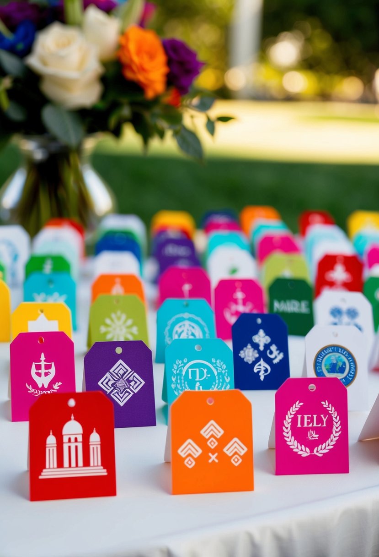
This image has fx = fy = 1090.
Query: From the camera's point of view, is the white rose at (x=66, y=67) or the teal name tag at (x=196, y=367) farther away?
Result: It's the white rose.
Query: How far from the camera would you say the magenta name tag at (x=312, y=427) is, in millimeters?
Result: Depth: 742 millimeters.
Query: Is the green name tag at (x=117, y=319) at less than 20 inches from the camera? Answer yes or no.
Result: no
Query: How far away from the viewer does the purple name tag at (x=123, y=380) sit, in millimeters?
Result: That's 793 millimeters.
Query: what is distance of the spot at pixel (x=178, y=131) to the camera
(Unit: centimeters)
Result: I'd say 112.2 centimeters.
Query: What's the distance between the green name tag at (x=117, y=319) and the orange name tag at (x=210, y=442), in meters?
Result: Around 0.226 meters, point to point.
